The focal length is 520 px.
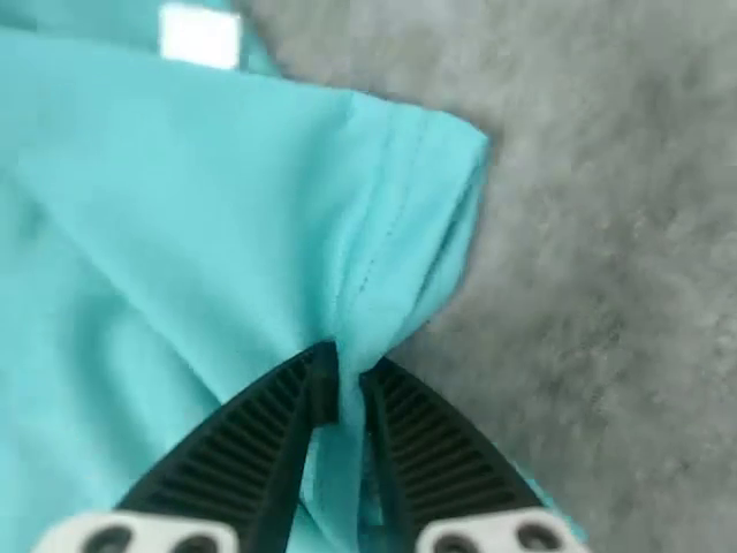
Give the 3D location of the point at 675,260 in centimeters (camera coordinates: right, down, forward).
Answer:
(7.4, -0.4, 13.1)

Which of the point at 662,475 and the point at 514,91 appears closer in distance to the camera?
the point at 514,91

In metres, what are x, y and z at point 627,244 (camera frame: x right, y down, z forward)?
(0.061, -0.008, 0.129)

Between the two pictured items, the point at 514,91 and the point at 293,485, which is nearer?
the point at 293,485

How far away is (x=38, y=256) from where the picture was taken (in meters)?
0.12

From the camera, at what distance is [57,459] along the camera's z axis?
122 millimetres

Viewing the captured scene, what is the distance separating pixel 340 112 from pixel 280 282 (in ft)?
0.13

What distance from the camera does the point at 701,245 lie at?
0.13m

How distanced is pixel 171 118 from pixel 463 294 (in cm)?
7.8

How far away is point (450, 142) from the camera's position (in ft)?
0.38

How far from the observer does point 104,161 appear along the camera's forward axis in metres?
0.11

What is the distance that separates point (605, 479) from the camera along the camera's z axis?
0.14 metres

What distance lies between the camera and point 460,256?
0.12m

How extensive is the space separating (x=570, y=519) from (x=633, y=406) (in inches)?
1.41

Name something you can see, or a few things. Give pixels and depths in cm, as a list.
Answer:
- small white label [198, 35]: 11.0 cm
- teal shirt [209, 220]: 11.7 cm

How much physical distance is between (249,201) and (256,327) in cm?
3.0

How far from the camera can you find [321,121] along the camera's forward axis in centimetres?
11.3
